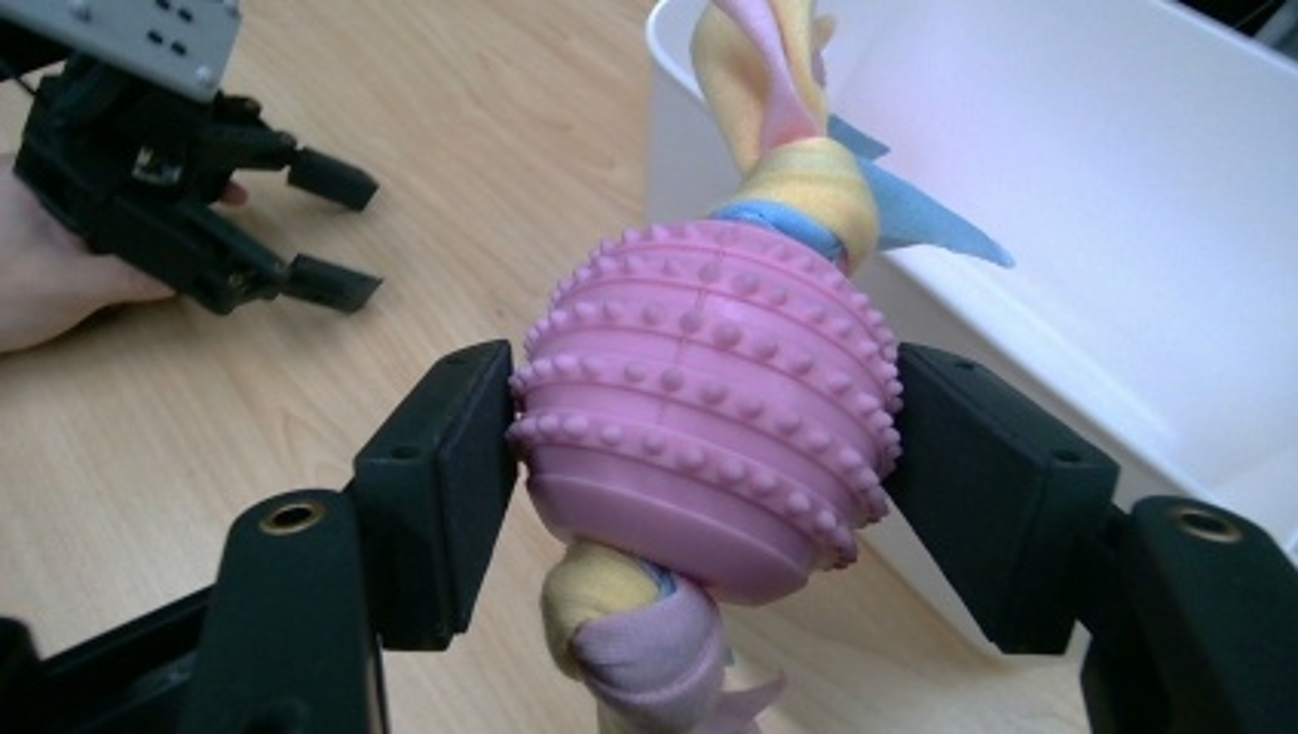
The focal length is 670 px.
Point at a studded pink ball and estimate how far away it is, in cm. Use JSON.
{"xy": [708, 389], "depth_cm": 7.5}
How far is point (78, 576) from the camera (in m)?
0.259
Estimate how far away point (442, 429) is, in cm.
7.4
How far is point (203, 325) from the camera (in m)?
0.323
